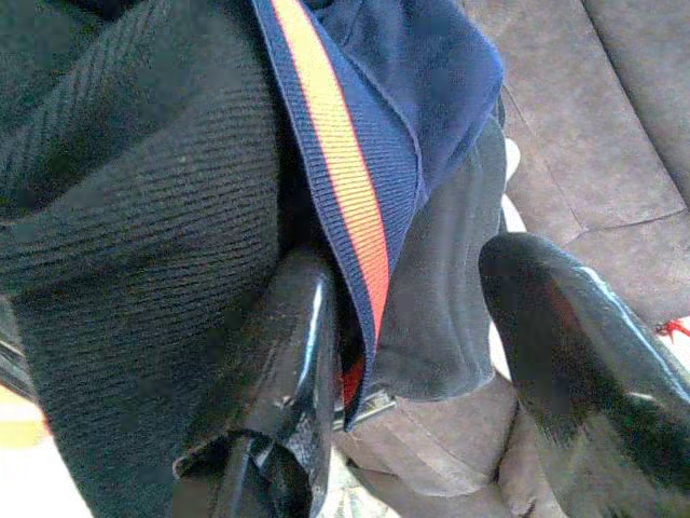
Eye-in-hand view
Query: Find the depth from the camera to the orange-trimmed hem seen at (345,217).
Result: approximately 0.090 meters
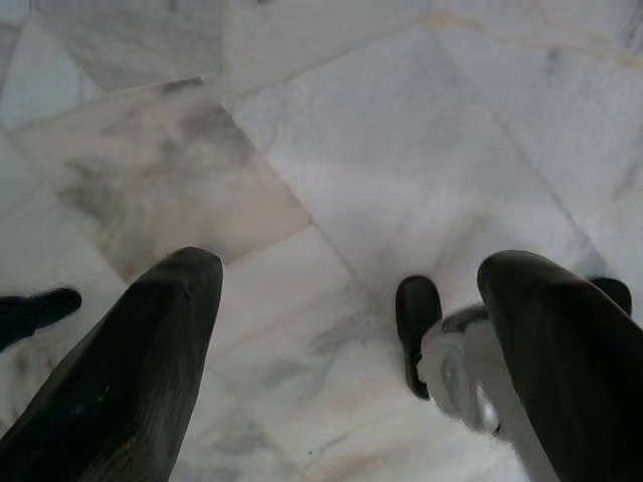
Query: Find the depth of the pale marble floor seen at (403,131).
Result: approximately 0.625 meters
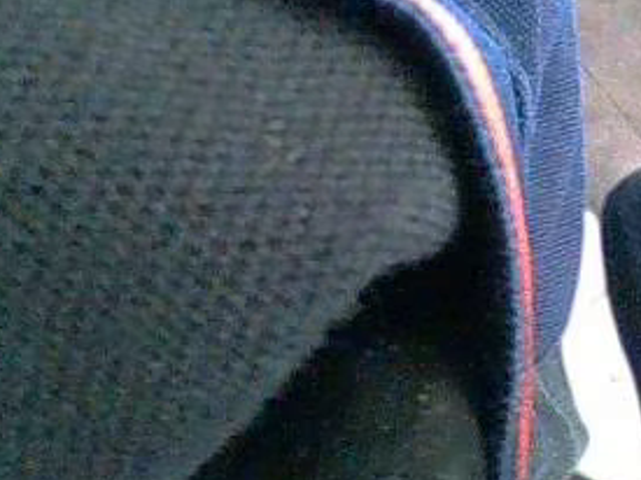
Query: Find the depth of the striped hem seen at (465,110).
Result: approximately 0.064 meters
